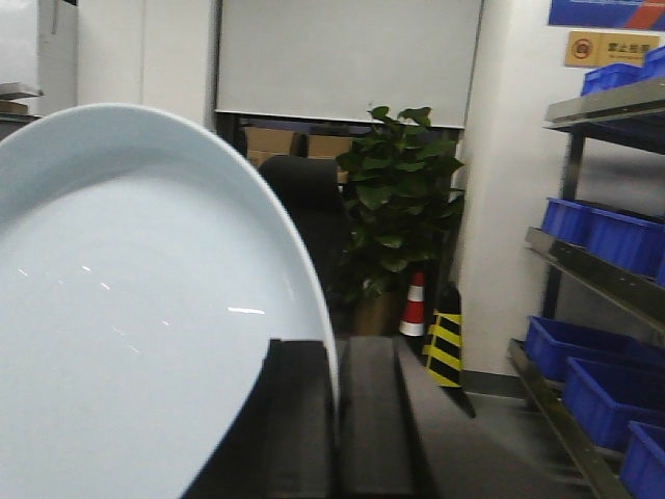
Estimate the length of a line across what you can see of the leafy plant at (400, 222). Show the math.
Actual size ~ 103.3 cm
Edges: (400, 113), (400, 289)
Apparent size = 289 - 113 = 176 px
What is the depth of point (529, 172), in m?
2.281
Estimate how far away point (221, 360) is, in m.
0.154
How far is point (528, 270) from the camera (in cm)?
235.5
